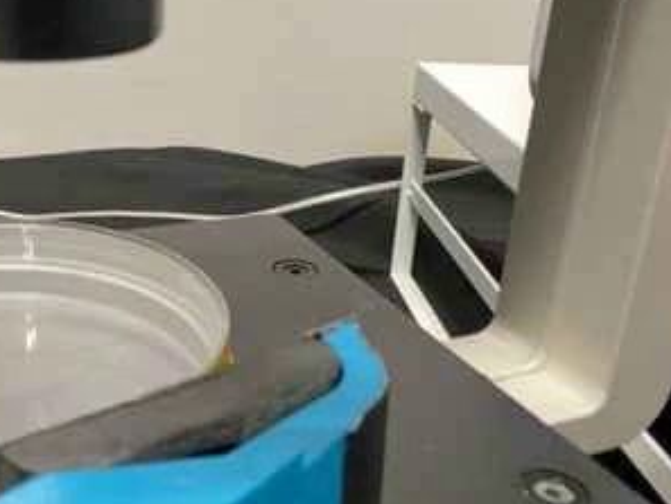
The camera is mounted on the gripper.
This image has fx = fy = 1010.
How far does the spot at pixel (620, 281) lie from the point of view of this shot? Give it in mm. 207 millimeters.
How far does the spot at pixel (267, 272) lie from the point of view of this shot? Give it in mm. 231 millimeters.
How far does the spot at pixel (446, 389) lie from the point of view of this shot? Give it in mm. 197 millimeters.
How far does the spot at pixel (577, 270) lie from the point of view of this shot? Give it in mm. 215 millimeters.
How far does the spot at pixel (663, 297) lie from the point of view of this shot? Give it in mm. 208 millimeters.
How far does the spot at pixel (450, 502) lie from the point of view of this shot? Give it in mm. 167 millimeters.
